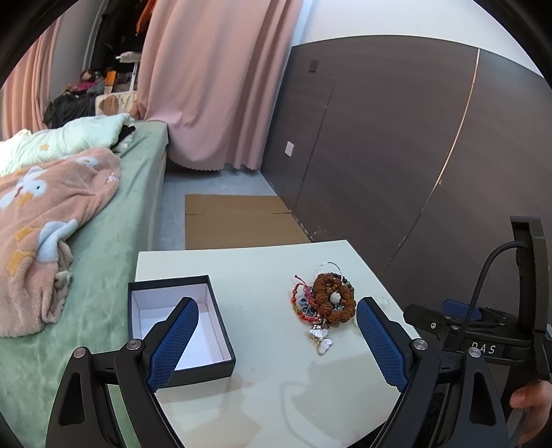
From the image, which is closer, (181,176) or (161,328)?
(161,328)

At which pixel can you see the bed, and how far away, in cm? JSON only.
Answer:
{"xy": [109, 247], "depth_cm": 29.8}

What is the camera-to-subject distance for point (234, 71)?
117.8 cm

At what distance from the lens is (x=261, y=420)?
0.521 feet

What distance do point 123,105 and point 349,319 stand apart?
1.764 m

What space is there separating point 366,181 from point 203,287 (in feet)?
2.570

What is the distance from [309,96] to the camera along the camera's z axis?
1.158m

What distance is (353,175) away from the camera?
0.892m

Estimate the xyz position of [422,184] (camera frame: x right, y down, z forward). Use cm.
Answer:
(48.4, -13.8, 59.6)

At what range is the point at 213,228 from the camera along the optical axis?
1.098 metres

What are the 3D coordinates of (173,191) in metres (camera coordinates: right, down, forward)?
(-0.666, -0.216, 1.290)

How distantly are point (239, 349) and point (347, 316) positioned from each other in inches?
6.11

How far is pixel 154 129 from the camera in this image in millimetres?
967

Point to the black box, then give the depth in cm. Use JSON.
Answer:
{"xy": [206, 345], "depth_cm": 22.2}

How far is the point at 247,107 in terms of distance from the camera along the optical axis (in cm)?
139.5

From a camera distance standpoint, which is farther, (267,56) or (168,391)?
(267,56)

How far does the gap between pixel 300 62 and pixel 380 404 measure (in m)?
1.721

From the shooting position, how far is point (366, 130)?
0.805 metres

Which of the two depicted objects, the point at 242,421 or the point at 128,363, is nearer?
the point at 128,363
